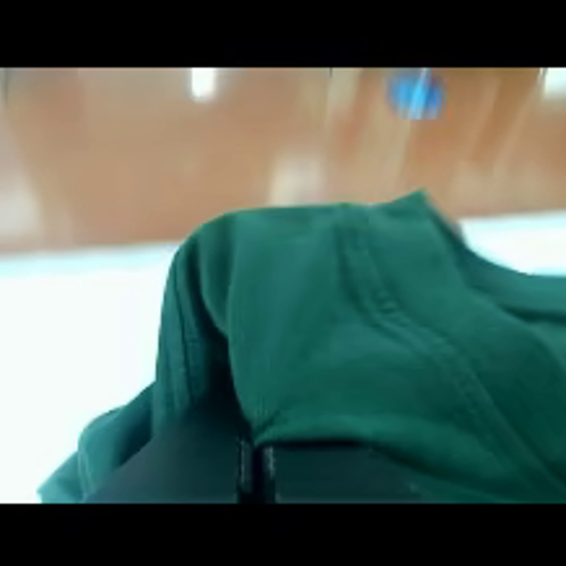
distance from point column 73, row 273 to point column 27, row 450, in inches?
About 9.3 in, straight-line.
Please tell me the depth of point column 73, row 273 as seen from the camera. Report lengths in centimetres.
Depth: 78.1 cm.
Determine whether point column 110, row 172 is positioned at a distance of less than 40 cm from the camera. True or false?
false
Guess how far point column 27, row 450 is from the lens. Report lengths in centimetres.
It's roughly 63.2 cm from the lens.
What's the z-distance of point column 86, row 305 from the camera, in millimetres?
Somewhere near 754 mm.
